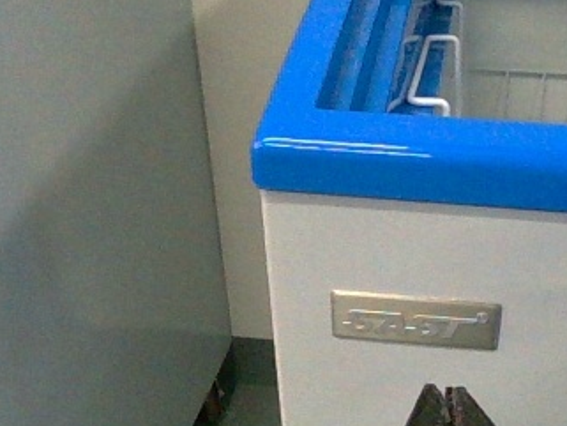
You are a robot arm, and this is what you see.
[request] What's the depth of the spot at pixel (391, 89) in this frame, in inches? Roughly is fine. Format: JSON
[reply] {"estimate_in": 14}
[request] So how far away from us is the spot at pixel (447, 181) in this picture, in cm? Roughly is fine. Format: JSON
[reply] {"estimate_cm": 26}
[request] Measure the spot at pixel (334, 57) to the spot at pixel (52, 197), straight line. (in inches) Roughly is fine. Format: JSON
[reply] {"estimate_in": 15}
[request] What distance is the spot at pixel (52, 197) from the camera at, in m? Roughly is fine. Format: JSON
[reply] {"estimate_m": 0.64}
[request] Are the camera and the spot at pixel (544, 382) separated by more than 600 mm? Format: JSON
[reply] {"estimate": false}
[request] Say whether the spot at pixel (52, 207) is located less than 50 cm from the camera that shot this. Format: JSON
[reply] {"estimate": false}
